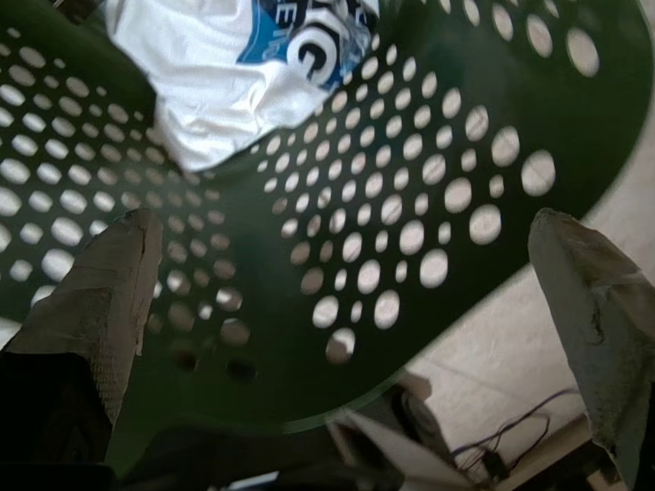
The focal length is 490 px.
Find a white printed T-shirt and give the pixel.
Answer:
(221, 69)

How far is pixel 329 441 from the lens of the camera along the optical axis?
61.1 centimetres

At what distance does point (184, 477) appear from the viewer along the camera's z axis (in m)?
0.501

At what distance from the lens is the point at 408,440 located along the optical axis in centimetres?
73.8

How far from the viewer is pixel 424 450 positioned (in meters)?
0.727

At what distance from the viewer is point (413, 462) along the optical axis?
0.682 metres

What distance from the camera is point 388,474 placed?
61.4cm
